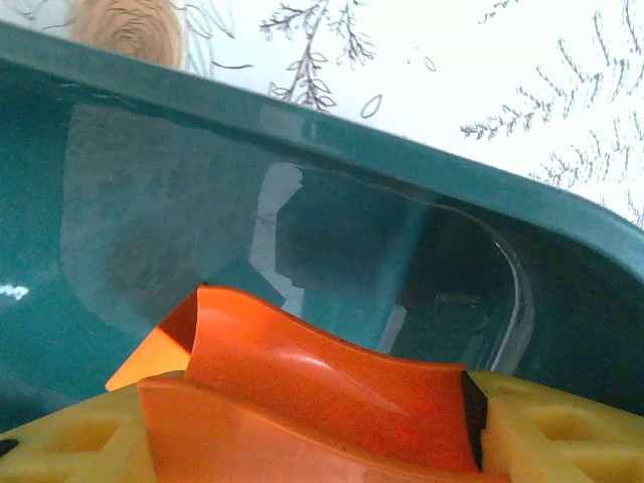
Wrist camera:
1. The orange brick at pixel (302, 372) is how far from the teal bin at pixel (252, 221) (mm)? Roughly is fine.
72mm.
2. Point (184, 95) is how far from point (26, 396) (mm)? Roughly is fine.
179mm.
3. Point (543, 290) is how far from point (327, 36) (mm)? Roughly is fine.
97mm.
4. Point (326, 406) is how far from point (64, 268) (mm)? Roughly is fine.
134mm.
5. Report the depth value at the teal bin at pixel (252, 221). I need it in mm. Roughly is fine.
133mm.
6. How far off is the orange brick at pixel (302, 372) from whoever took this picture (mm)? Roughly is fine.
71mm.
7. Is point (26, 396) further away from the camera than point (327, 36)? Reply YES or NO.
YES.
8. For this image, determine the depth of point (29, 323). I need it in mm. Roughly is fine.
164mm.
